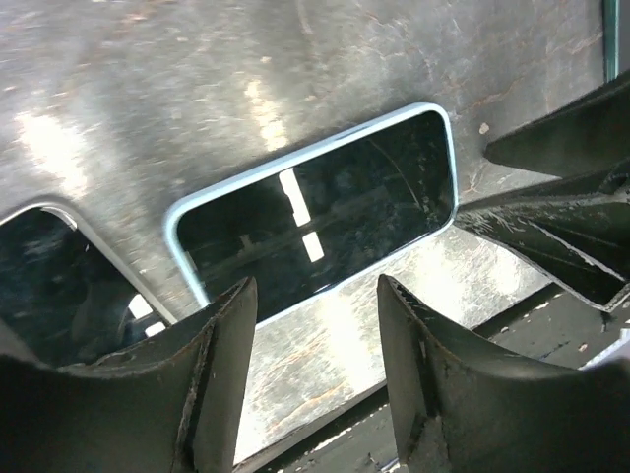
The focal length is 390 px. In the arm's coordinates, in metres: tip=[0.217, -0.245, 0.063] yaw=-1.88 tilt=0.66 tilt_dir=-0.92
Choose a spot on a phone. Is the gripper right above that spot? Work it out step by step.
Phone: at (311, 217)
Where the gripper would land: (279, 247)
Gap right in the image: about 0.017 m
Gap up in the image: about 0.014 m
Image right, in the arm's axes = (cos(yaw), sin(yaw)) = (cos(-1.88), sin(-1.88)) = (-0.304, -0.953)
Image up, in the arm's axes = (-sin(yaw), cos(yaw)) = (0.953, -0.304)
Move = gap right * image right + gap up * image up = 0.017 * (-0.304, -0.953) + 0.014 * (0.953, -0.304) = (0.008, -0.020) m
Target = tip + move = (0.217, -0.245) + (0.008, -0.020) = (0.225, -0.265) m
Distance to move = sqrt(0.008^2 + (-0.020)^2) = 0.022 m
Lined up (within 0.02 m)? 0.022 >= 0.02, so no
